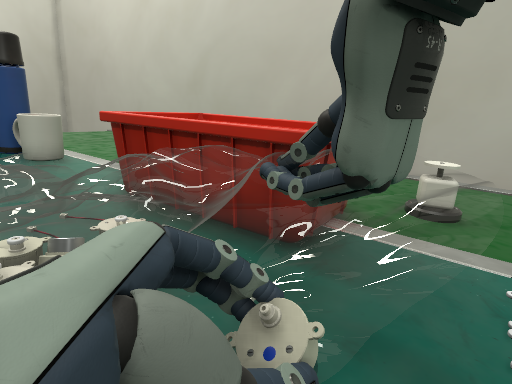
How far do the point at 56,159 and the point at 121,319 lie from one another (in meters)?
0.746

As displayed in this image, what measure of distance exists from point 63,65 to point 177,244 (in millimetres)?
2114

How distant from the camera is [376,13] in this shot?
0.126 m

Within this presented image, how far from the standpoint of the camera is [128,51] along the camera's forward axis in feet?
4.700

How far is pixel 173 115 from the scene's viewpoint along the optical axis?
1.781 feet

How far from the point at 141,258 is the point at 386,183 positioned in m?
0.125

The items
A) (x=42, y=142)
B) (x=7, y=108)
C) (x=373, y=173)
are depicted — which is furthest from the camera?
(x=7, y=108)

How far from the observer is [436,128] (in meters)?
0.787

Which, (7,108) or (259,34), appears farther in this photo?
(259,34)

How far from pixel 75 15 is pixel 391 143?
78.65 inches

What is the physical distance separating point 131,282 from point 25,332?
0.029 metres

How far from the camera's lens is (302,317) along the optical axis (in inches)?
5.42

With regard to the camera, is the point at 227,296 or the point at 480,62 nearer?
the point at 227,296

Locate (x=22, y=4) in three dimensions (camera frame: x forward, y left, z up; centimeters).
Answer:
(160.7, 119.3, 95.8)

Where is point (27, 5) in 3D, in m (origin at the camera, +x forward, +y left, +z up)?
(1.624, 1.180, 0.963)

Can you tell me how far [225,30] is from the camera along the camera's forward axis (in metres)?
1.103

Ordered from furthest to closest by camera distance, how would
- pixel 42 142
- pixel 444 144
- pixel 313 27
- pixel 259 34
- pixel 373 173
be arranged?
pixel 259 34
pixel 313 27
pixel 444 144
pixel 42 142
pixel 373 173

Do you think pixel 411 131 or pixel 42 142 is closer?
pixel 411 131

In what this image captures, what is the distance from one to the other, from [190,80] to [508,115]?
1020 millimetres

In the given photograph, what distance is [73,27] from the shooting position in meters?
1.661

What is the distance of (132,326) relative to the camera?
0.072 meters

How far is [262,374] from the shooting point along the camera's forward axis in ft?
0.322

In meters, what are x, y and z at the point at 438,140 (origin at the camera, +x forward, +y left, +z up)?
(0.789, -0.458, 0.129)
